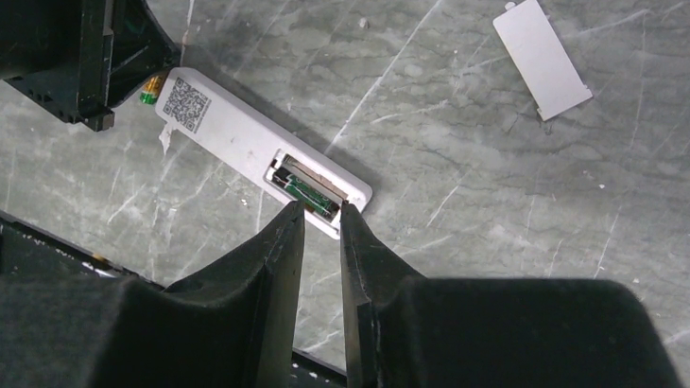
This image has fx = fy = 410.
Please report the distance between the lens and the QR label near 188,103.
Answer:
Roughly 25.8 cm.
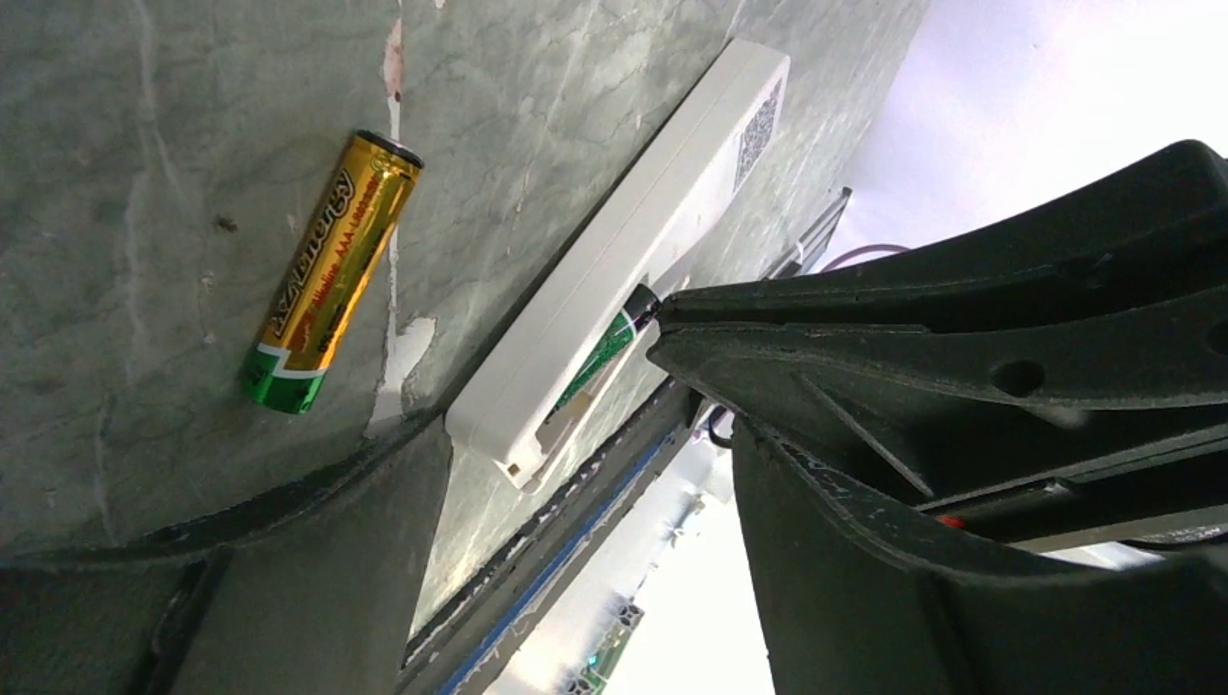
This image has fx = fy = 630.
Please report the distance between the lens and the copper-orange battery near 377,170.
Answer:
Roughly 8.6 cm.
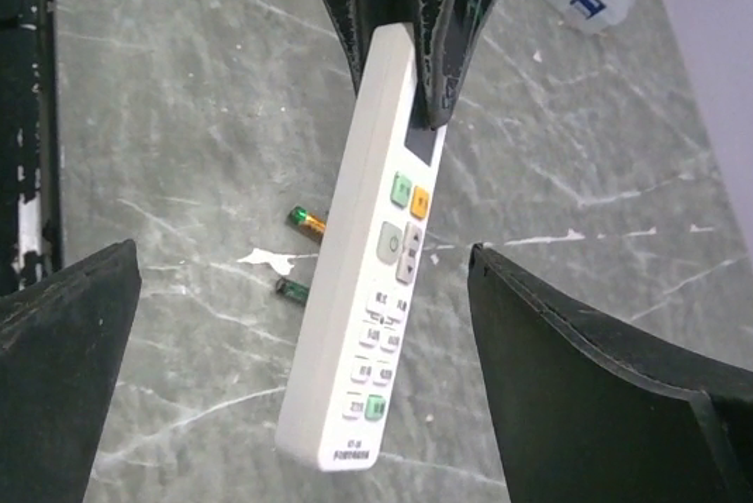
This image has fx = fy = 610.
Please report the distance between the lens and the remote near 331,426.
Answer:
Roughly 18.0 cm.
